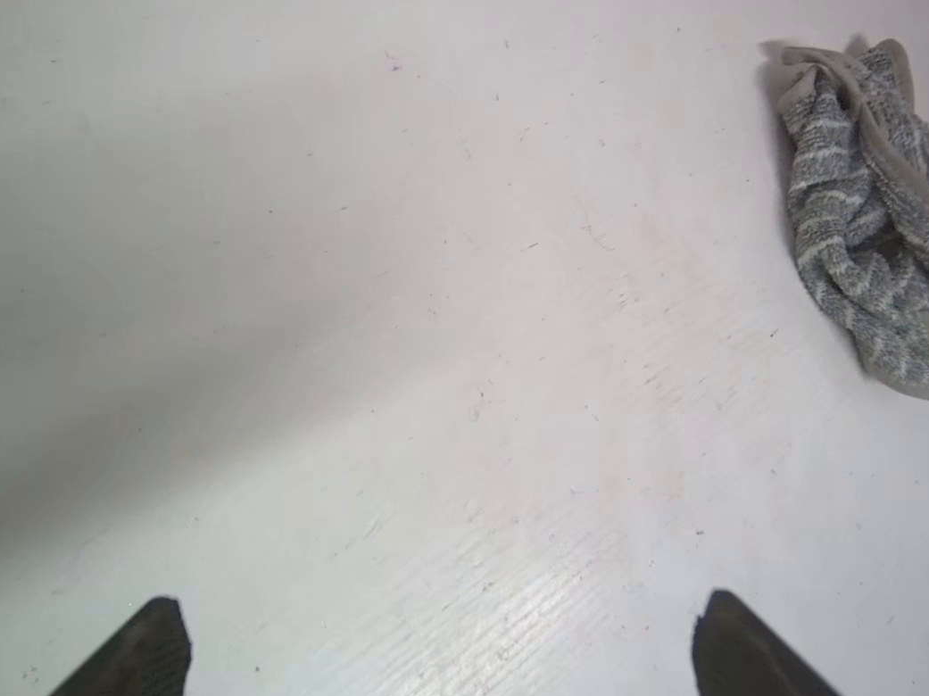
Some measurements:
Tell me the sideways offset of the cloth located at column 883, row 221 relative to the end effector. 20.6 cm right to line up with the cloth located at column 883, row 221.
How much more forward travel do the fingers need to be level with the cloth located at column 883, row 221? Something like 20.3 cm.
